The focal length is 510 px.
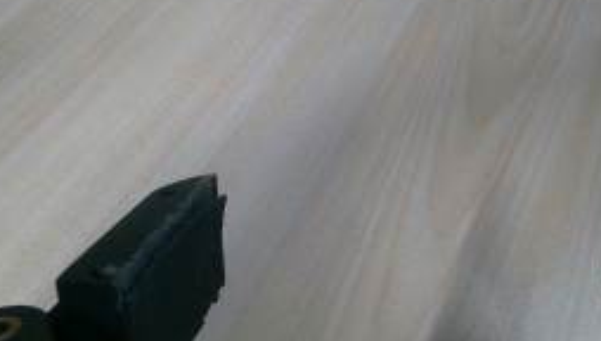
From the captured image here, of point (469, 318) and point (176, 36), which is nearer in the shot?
point (469, 318)

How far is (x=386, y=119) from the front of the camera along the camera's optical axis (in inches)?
6.32

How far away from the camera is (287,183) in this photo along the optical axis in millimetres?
149

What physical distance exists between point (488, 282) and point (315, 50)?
9.5cm

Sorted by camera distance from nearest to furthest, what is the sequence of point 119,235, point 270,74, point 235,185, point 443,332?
point 119,235
point 443,332
point 235,185
point 270,74

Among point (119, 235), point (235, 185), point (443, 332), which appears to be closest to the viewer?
point (119, 235)

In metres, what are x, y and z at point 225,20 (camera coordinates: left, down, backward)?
(0.025, -0.053, -0.185)

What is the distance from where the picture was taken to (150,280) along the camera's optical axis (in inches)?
2.86

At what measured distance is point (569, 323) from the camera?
12.4cm

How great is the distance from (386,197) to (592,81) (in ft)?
0.296

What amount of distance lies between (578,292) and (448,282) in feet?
0.117

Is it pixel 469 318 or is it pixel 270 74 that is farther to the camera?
pixel 270 74

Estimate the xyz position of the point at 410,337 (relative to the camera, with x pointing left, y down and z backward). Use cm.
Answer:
(-2.7, 4.1, -12.4)

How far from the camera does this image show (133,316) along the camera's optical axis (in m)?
0.069

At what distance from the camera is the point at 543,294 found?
128 mm

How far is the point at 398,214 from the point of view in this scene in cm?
14.3

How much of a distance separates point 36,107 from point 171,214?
103mm

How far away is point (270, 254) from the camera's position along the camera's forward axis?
0.450ft

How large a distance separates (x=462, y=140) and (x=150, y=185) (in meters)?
0.093

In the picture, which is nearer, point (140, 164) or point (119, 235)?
point (119, 235)

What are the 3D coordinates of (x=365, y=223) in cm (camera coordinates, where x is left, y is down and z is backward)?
(-1.8, 1.5, -14.1)

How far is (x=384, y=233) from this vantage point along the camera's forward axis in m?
0.140

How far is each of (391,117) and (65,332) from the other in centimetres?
11.5
